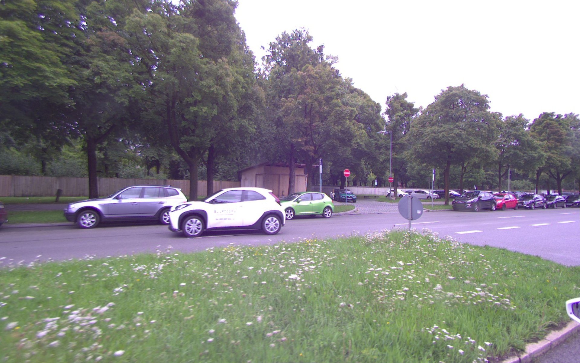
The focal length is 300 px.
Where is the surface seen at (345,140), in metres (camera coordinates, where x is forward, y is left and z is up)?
(19.17, -3.45, 2.68)

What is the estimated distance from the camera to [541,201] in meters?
30.7

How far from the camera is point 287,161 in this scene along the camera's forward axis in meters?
29.7

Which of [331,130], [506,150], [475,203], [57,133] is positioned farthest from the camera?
[506,150]

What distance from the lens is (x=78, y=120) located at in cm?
1935

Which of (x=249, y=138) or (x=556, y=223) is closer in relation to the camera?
(x=556, y=223)

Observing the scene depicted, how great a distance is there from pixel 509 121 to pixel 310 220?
2979 cm

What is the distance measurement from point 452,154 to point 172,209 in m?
25.7

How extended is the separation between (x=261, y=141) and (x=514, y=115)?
91.0 feet

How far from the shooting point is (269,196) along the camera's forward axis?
10878 mm

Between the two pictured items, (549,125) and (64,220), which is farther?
(549,125)

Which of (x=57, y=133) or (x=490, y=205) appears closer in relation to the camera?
(x=57, y=133)

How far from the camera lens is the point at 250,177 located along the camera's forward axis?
34175 mm

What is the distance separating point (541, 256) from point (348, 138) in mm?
13472

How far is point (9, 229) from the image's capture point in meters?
9.85

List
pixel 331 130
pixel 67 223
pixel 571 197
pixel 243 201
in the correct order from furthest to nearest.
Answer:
pixel 571 197
pixel 331 130
pixel 67 223
pixel 243 201

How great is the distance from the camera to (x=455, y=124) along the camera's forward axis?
27.5m

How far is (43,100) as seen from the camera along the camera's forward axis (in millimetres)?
14782

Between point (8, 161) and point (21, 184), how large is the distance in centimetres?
211

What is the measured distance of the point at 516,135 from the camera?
3014 centimetres

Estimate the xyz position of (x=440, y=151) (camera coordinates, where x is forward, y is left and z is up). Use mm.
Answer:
(27540, -13770, 2854)

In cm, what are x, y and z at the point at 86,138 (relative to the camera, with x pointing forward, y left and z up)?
(1988, 1374, 292)

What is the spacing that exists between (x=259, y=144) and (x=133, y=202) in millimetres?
11597
